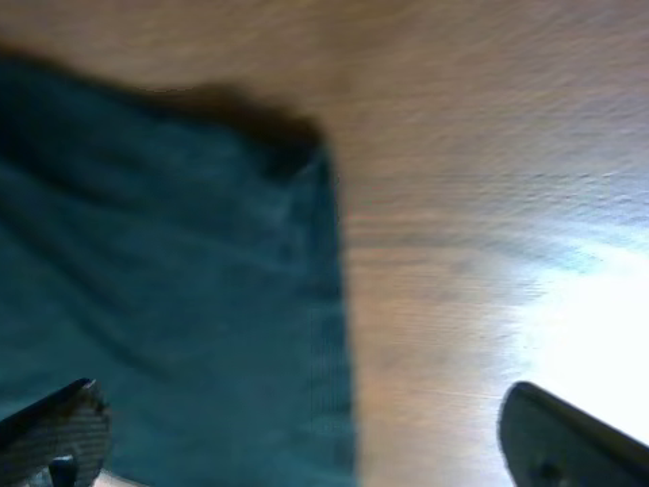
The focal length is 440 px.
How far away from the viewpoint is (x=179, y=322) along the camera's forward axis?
23.9cm

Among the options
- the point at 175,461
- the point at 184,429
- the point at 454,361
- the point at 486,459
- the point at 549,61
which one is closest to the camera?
the point at 549,61

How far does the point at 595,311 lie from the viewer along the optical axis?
177mm

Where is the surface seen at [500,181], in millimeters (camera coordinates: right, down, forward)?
(64, -22, 161)

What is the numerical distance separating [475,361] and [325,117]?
0.128 metres

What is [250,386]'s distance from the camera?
24.9 cm

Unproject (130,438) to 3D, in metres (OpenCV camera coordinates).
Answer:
(-0.141, 0.142, 0.312)

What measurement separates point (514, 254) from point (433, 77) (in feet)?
0.246

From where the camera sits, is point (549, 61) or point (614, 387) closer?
point (549, 61)

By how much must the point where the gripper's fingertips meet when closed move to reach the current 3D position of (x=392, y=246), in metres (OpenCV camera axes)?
(0.033, -0.033, 0.090)

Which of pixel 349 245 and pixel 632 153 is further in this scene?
pixel 349 245

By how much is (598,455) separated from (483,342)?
0.133 metres

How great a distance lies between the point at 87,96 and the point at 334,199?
11.7 cm

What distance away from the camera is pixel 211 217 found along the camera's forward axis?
19.8cm

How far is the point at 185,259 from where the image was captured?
0.704 ft

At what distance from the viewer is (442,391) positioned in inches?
8.54

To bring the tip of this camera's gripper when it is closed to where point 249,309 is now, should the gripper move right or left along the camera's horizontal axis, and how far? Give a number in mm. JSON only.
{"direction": "left", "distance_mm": 33}

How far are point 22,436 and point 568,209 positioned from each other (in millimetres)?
170

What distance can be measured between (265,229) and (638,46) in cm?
14.2

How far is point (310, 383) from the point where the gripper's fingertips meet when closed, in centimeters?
14.7

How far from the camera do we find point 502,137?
6.06 inches

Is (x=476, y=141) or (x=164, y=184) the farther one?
(x=164, y=184)

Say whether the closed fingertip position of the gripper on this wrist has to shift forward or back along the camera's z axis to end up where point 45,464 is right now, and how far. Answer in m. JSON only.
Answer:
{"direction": "back", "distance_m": 0.022}

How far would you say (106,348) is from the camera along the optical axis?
0.879 ft

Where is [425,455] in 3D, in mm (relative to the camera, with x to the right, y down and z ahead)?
(55, 116, 242)

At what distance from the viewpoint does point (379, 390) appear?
227 mm

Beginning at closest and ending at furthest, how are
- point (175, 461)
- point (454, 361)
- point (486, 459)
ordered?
point (454, 361), point (486, 459), point (175, 461)
